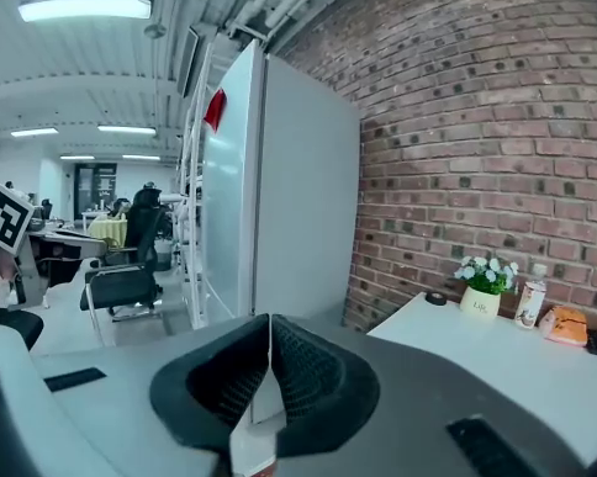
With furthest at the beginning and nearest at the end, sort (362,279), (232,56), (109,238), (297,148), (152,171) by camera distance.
(152,171)
(109,238)
(232,56)
(362,279)
(297,148)

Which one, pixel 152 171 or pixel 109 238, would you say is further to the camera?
pixel 152 171

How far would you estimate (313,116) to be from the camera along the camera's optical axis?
56.4 cm

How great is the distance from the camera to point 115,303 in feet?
2.476

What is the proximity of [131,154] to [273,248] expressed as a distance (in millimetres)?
4969

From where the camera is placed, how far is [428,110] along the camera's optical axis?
564 mm

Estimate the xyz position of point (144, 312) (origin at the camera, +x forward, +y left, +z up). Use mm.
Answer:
(1322, 1386, -715)

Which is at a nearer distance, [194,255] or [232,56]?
[194,255]

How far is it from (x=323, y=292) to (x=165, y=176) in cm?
497.8

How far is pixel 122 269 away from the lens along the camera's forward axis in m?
0.764

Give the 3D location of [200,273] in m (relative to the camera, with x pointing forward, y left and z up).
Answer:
(0.947, 0.542, -0.200)

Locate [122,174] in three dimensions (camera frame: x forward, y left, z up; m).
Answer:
(3.143, 4.162, 1.513)

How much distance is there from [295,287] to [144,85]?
135.50 inches

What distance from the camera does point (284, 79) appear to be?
0.463 metres

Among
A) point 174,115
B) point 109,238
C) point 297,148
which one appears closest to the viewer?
point 297,148

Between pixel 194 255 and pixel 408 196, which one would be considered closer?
pixel 408 196

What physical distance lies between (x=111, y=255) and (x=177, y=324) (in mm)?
806

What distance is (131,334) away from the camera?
1.033 m

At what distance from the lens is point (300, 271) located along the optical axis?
0.628 m

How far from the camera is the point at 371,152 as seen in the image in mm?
787

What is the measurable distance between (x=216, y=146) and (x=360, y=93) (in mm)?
751

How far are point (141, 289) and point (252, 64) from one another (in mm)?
1311

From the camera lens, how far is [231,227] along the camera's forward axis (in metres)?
0.503
